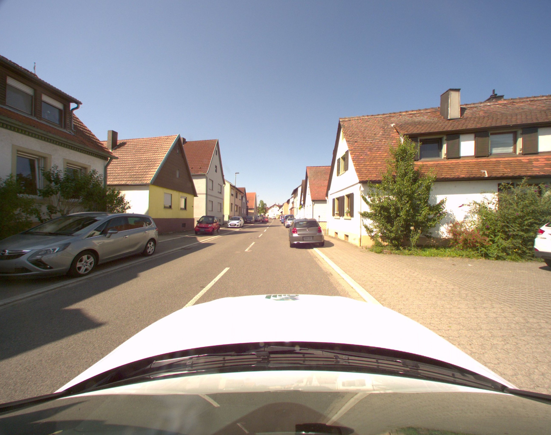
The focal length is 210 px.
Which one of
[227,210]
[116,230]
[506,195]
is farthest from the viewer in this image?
[227,210]

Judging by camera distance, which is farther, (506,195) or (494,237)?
(506,195)

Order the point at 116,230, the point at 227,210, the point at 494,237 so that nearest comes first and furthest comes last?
the point at 116,230 → the point at 494,237 → the point at 227,210

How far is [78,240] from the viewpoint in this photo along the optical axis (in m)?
5.19

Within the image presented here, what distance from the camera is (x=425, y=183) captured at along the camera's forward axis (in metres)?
7.65

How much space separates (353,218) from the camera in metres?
11.3

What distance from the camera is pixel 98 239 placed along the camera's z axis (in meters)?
5.75

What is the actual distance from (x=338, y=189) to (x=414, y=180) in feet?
16.8

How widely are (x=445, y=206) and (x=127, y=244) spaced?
41.4 feet

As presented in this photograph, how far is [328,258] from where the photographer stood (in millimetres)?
7250

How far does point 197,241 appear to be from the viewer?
509 inches

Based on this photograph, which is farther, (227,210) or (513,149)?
(227,210)

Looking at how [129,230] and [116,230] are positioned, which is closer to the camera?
[116,230]

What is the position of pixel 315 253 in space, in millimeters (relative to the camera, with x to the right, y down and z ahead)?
(1499, 1538, 8543)

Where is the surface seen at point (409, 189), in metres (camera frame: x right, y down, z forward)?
(5.23, -1.06, 8.30)

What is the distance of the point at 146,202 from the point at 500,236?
1869 centimetres

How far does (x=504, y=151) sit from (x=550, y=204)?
12.6 ft

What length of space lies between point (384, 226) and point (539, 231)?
159 inches

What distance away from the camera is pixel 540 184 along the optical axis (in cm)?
834

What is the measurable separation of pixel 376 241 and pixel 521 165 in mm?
6653

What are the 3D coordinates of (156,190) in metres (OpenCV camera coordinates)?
(-9.09, -1.91, 15.25)

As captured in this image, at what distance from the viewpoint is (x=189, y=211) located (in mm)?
20346

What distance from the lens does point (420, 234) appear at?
9354mm
